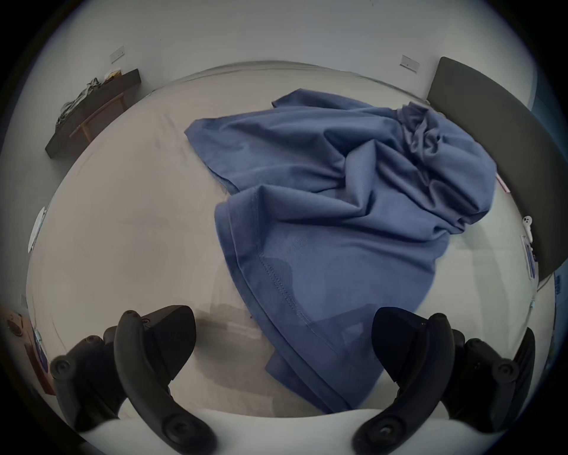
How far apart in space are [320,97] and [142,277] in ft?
1.09

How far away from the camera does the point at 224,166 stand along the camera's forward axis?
147 millimetres

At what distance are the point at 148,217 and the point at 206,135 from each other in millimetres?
119

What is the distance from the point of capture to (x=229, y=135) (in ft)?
0.55

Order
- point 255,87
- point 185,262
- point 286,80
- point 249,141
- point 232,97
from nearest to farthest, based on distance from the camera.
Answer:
point 185,262, point 249,141, point 232,97, point 255,87, point 286,80

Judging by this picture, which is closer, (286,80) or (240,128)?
(240,128)

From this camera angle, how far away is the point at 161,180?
0.15 m

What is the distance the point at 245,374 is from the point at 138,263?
0.12 metres

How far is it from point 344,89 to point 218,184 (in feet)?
1.74

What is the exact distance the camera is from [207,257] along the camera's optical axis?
0.11m

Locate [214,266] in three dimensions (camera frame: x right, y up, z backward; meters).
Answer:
(-0.050, -0.027, -0.110)

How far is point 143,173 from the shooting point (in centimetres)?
16.0

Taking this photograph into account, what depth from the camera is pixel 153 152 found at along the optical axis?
0.18 metres

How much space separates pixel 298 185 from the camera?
0.433 feet

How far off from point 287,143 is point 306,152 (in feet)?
0.07

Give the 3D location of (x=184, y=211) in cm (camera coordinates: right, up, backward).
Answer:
(-8.8, 1.5, -13.0)

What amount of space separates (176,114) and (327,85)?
448 mm

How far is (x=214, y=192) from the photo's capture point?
0.14 m

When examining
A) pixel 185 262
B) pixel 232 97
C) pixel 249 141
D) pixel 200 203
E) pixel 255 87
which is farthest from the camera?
pixel 255 87

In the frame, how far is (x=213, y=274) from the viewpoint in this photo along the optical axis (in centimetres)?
10.7

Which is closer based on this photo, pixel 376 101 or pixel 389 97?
pixel 376 101

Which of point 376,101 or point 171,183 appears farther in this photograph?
point 376,101

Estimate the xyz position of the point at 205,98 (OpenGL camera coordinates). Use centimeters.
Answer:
(-19.6, 32.3, -30.6)
